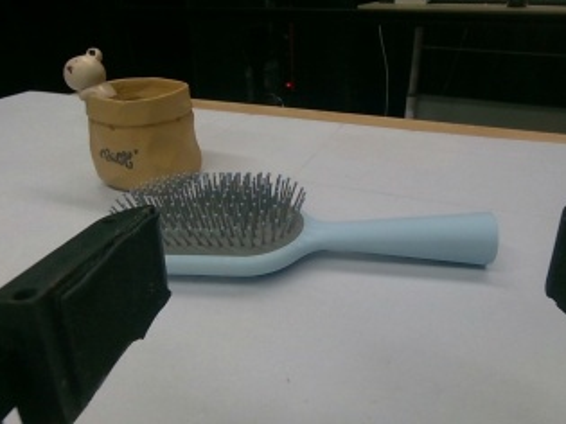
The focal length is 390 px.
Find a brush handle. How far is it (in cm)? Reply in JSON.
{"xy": [451, 239], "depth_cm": 21.8}
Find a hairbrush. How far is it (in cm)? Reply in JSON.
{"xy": [239, 230], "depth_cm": 21.7}
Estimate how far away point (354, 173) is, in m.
0.338
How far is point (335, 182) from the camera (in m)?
0.323
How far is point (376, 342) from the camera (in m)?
0.183
